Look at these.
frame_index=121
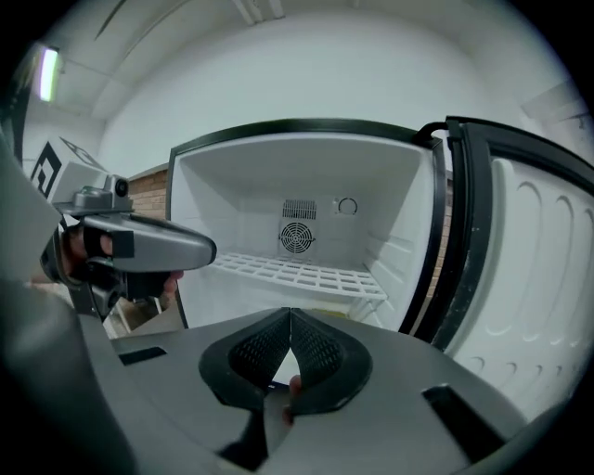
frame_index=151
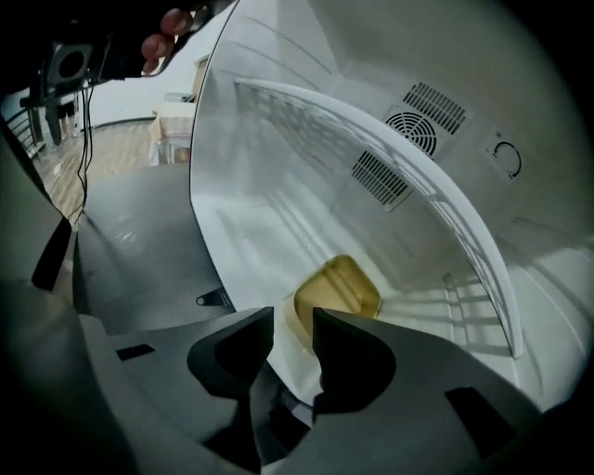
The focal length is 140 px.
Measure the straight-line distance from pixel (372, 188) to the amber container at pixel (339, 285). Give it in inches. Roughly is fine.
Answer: Approximately 7 inches.
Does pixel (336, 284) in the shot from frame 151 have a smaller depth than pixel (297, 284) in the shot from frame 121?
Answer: No.
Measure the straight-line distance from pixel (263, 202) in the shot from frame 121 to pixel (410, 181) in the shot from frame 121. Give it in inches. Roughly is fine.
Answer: Approximately 13 inches.
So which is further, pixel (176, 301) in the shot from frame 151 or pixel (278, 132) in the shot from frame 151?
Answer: Pixel (278, 132) in the shot from frame 151.
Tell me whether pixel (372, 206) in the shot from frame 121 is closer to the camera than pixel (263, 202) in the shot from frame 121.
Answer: Yes.
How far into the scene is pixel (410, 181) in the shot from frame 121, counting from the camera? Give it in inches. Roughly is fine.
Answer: Approximately 6 inches.
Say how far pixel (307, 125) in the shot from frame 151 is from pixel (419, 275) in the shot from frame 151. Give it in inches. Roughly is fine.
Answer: Approximately 13 inches.
